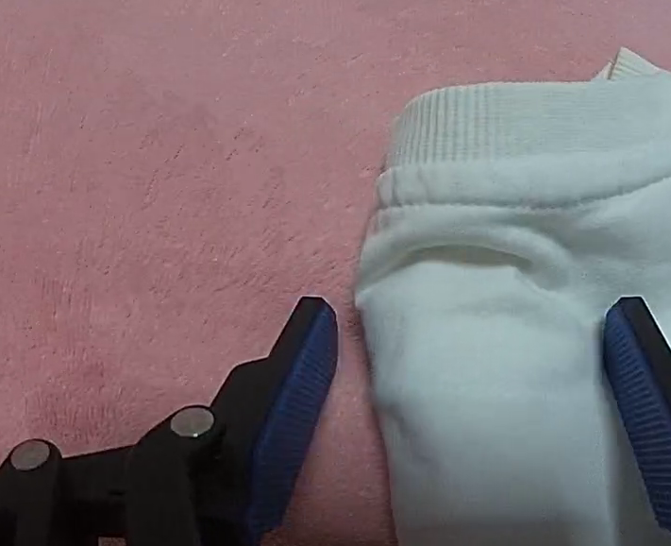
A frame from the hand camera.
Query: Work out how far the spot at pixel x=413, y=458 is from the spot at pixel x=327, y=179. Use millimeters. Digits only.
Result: 65
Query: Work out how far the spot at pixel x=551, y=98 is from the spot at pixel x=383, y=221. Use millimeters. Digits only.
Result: 48
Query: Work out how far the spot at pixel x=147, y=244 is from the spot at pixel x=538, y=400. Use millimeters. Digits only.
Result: 90
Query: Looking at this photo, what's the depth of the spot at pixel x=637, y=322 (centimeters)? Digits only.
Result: 10.0
